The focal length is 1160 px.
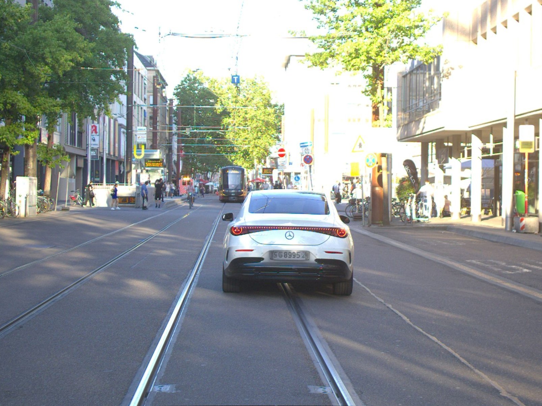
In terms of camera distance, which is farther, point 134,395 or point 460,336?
point 460,336

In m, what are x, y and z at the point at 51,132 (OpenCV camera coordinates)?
(-8.74, -2.80, 46.05)

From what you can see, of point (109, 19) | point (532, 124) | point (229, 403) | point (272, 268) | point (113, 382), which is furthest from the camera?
point (109, 19)

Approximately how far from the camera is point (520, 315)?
14.7m

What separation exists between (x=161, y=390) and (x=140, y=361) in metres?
1.57

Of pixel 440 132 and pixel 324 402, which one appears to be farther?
pixel 440 132

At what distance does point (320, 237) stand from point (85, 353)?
5.28 m

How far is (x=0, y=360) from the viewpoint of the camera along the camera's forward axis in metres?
9.88

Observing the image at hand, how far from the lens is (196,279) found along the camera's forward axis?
1896 cm

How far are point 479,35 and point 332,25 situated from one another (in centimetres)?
652

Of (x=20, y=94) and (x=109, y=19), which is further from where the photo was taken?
(x=109, y=19)

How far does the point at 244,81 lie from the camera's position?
45792 millimetres

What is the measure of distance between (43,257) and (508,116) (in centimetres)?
2360

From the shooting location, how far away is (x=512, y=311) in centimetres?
1521

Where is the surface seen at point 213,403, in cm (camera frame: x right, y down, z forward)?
(-40, 138, 805)

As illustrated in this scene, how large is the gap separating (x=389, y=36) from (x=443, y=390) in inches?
1487

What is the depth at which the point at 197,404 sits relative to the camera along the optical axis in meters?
8.03

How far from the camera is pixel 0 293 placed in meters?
15.7

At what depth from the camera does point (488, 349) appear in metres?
11.4

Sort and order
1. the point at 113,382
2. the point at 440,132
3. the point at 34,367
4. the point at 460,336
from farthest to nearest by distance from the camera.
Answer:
the point at 440,132, the point at 460,336, the point at 34,367, the point at 113,382

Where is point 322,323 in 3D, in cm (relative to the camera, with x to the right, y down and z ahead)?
(58, 133, 1286)

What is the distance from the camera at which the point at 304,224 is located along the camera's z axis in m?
15.1

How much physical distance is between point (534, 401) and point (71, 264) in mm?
14499
